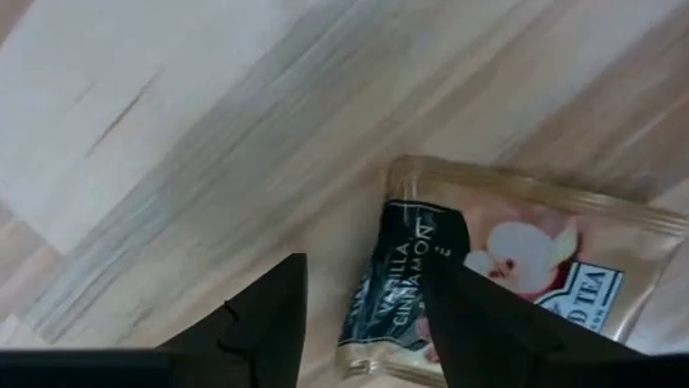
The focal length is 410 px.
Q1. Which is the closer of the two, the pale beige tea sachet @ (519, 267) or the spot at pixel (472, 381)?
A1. the spot at pixel (472, 381)

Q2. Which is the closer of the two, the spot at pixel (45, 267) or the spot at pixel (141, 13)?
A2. the spot at pixel (141, 13)

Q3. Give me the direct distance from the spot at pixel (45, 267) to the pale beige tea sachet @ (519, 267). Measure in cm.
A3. 12.9 cm

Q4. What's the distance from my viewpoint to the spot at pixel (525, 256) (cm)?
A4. 10.4 cm

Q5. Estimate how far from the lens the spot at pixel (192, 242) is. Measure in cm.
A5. 10.8 cm

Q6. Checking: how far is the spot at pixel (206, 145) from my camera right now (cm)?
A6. 9.9 cm

